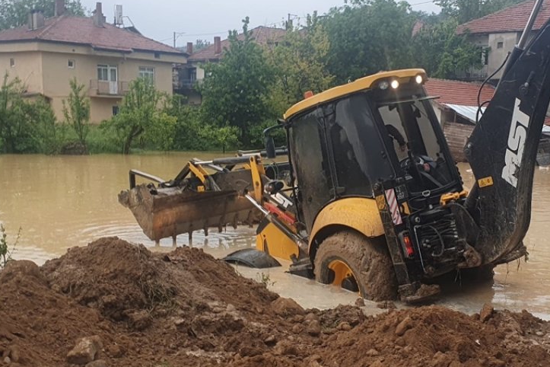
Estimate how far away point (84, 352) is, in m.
4.498
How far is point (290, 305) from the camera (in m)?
6.164
